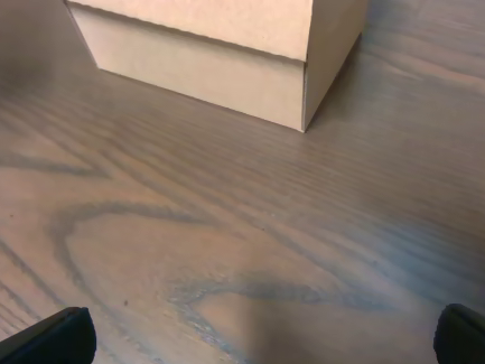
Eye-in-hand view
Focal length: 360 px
* **the box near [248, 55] left-right offset from the fingertips:** 0.9 centimeters left.
* **remaining gripper advance to the box:** 15.8 centimeters.
